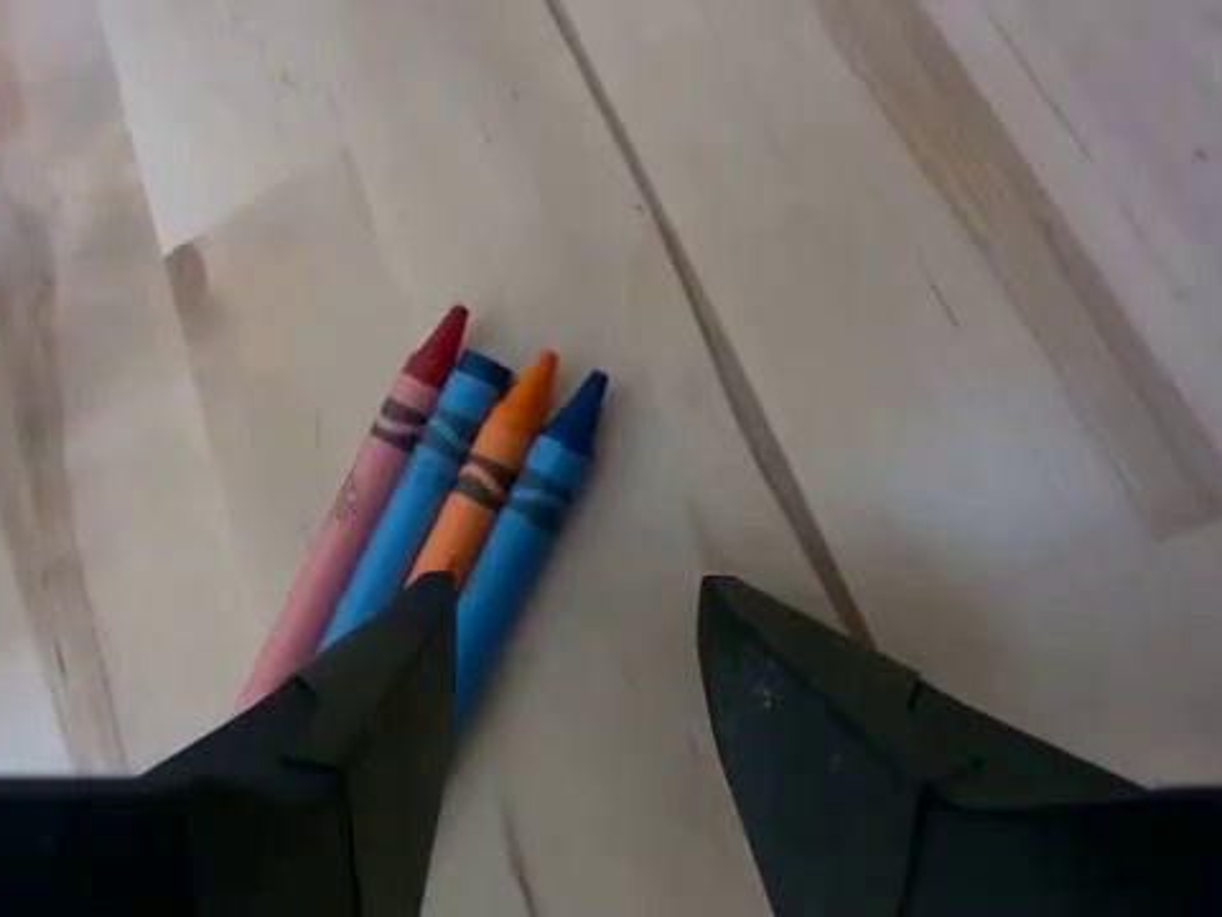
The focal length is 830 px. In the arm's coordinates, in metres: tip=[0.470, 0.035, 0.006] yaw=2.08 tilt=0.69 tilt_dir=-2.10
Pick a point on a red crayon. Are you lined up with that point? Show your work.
Red crayon: at (411, 398)
Going straight down, the gripper lands at: (600, 613)
Error right in the image ~ -0.026 m
Error up in the image ~ 0.033 m
Image right, in the arm's axes = (cos(yaw), sin(yaw)) = (cos(2.08), sin(2.08)) = (-0.487, 0.873)
Image up, in the arm's axes = (-sin(yaw), cos(yaw)) = (-0.873, -0.487)
Move = error right * image right + error up * image up = -0.026 * (-0.487, 0.873) + 0.033 * (-0.873, -0.487) = (-0.016, -0.039) m
New position = tip + move = (0.470, 0.035) + (-0.016, -0.039) = (0.454, -0.004) m
Length of the move = sqrt((-0.016)**2 + (-0.039)**2) = 0.042 m
Lined up (within 0.02 m)? 0.042 >= 0.02, so no
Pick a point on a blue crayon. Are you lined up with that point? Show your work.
Blue crayon: at (558, 462)
Going straight down, the gripper lands at: (600, 613)
Error right in the image ~ -0.003 m
Error up in the image ~ 0.021 m
Image right, in the arm's axes = (cos(yaw), sin(yaw)) = (cos(2.08), sin(2.08)) = (-0.487, 0.873)
Image up, in the arm's axes = (-sin(yaw), cos(yaw)) = (-0.873, -0.487)
Move = error right * image right + error up * image up = -0.003 * (-0.487, 0.873) + 0.021 * (-0.873, -0.487) = (-0.017, -0.013) m
New position = tip + move = (0.470, 0.035) + (-0.017, -0.013) = (0.453, 0.022) m
Length of the move = sqrt((-0.017)**2 + (-0.013)**2) = 0.021 m
Lined up (within 0.02 m)? 0.021 >= 0.02, so no
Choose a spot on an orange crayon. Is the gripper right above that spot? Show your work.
Orange crayon: at (474, 505)
Going straight down, the gripper lands at: (600, 613)
Error right in the image ~ -0.016 m
Error up in the image ~ 0.016 m
Image right, in the arm's axes = (cos(yaw), sin(yaw)) = (cos(2.08), sin(2.08)) = (-0.487, 0.873)
Image up, in the arm's axes = (-sin(yaw), cos(yaw)) = (-0.873, -0.487)
Move = error right * image right + error up * image up = -0.016 * (-0.487, 0.873) + 0.016 * (-0.873, -0.487) = (-0.006, -0.022) m
New position = tip + move = (0.470, 0.035) + (-0.006, -0.022) = (0.464, 0.013) m
Length of the move = sqrt((-0.006)**2 + (-0.022)**2) = 0.023 m
Lined up (within 0.02 m)? 0.023 >= 0.02, so no
